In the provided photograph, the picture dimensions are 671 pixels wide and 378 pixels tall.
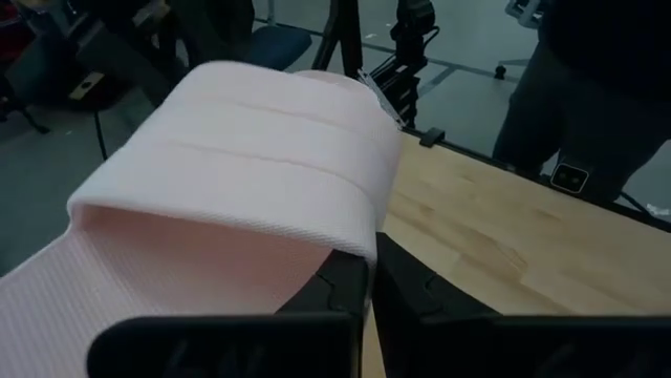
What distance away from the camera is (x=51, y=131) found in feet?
9.223

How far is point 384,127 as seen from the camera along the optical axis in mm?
134

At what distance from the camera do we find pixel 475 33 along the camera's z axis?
2.661m

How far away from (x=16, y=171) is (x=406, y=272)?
3.338 meters

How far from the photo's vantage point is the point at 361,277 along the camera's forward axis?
0.074m

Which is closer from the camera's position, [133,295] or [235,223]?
[235,223]

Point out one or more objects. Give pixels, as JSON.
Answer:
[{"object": "person", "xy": [598, 85]}]

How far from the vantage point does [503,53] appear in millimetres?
2349

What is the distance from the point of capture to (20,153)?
2623 mm

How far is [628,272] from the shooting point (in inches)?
17.05

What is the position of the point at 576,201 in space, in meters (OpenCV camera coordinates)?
(0.372, 0.014, 0.525)

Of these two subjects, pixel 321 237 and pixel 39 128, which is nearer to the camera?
pixel 321 237

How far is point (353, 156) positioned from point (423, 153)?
57.2 centimetres

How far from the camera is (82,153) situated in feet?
8.170

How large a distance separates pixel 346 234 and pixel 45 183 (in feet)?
9.735

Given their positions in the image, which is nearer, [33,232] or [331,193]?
[331,193]

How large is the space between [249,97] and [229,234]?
56 mm

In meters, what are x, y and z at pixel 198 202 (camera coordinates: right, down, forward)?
(-0.038, 0.003, 0.093)
